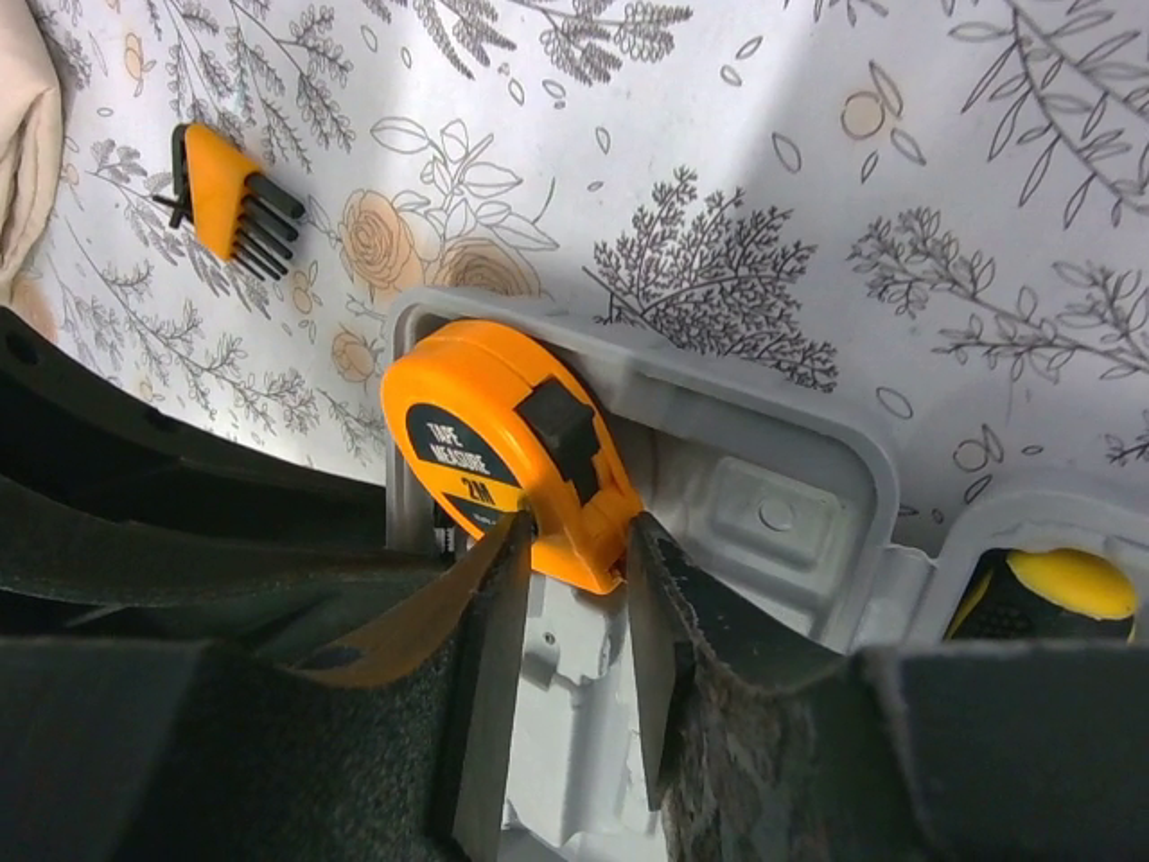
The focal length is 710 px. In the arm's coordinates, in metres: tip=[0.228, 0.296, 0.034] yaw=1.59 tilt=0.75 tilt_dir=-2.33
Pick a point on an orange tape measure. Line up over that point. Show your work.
Orange tape measure: at (494, 451)
Spot straight below the gripper: (577, 527)
Gap right in the picture: about -0.011 m
Gap up in the picture: about 0.019 m
Picture right, in the arm's axes = (cos(yaw), sin(yaw)) = (cos(1.59), sin(1.59)) = (-0.019, 1.000)
Picture up, in the arm's axes = (-sin(yaw), cos(yaw)) = (-1.000, -0.019)
Move = gap right * picture right + gap up * picture up = -0.011 * (-0.019, 1.000) + 0.019 * (-1.000, -0.019) = (-0.019, -0.011) m
New position = tip + move = (0.228, 0.296) + (-0.019, -0.011) = (0.209, 0.285) m
Distance to move = sqrt((-0.019)^2 + (-0.011)^2) = 0.022 m
Lined up before the move (within 0.02 m)? 0.022 >= 0.02, so no
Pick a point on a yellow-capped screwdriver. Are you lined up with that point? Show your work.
Yellow-capped screwdriver: at (1060, 582)
Spot straight below the gripper: (577, 527)
Gap right in the picture: about 0.084 m
Gap up in the picture: about 0.008 m, after correcting for the viewing angle (in raw pixels, the point is below the landing spot)
Picture right, in the arm's axes = (cos(yaw), sin(yaw)) = (cos(1.59), sin(1.59)) = (-0.019, 1.000)
Picture up, in the arm's axes = (-sin(yaw), cos(yaw)) = (-1.000, -0.019)
Move = gap right * picture right + gap up * picture up = 0.084 * (-0.019, 1.000) + 0.008 * (-1.000, -0.019) = (-0.010, 0.084) m
New position = tip + move = (0.228, 0.296) + (-0.010, 0.084) = (0.218, 0.380) m
Distance to move = sqrt((-0.010)^2 + 0.084^2) = 0.085 m
Lined up (within 0.02 m)? 0.085 >= 0.02, so no
